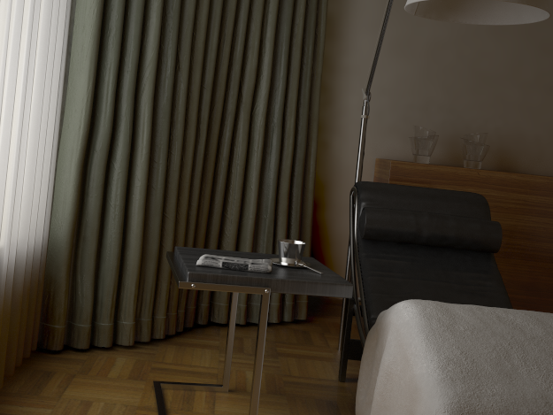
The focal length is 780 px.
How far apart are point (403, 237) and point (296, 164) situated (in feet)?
3.24

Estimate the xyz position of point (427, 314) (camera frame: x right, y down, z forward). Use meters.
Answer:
(0.42, 0.29, 2.25)

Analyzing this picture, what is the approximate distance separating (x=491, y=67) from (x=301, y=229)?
141 centimetres

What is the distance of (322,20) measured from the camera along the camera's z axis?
4.07 metres

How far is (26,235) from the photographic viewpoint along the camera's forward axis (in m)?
2.66

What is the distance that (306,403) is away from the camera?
2.92 m

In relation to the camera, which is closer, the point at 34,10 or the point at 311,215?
the point at 34,10

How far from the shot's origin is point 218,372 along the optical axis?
10.4 feet

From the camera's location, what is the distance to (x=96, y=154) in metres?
3.13

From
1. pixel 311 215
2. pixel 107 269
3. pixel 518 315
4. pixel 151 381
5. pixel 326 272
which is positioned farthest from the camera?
pixel 311 215

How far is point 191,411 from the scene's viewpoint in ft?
8.86

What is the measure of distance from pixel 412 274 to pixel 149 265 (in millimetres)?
1100

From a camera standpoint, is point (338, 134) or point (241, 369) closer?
point (241, 369)

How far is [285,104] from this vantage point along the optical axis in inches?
156

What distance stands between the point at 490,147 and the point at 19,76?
9.33ft

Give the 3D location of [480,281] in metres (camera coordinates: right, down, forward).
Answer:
(0.80, 0.29, 3.15)

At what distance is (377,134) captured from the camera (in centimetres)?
437

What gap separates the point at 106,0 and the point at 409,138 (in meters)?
1.78

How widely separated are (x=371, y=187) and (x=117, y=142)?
110cm

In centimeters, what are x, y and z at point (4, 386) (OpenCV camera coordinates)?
(-93, 61, 271)

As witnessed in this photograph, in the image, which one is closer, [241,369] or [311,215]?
[241,369]

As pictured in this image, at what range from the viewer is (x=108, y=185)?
3.21m

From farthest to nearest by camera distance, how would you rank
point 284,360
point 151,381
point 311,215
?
point 311,215
point 284,360
point 151,381
